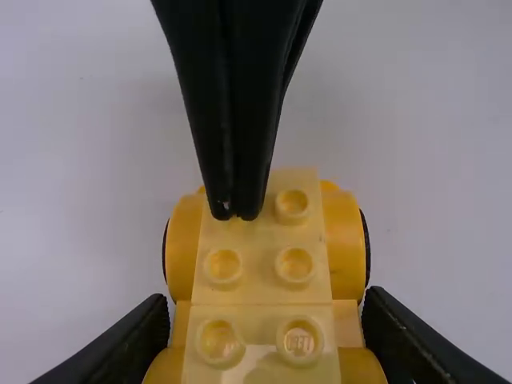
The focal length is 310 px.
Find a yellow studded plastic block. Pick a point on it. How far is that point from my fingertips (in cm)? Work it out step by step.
Where the fingertips would meet: at (264, 308), depth ~ 9.5 cm
Yellow studded plastic block: at (267, 260), depth ~ 7.2 cm
Forward = object depth - fingertip depth = 7.2 - 9.5 = -2.3 cm
Right of the fingertips ~ 0.1 cm
Down from the fingertips ~ -1.9 cm
Distance = sqrt(forward**2 + right**2 + down**2) = sqrt((-2.3)**2 + 0.1**2 + (-1.9)**2) = 3.0 cm
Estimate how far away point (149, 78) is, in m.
0.178
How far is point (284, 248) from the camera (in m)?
0.071
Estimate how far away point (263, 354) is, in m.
0.061
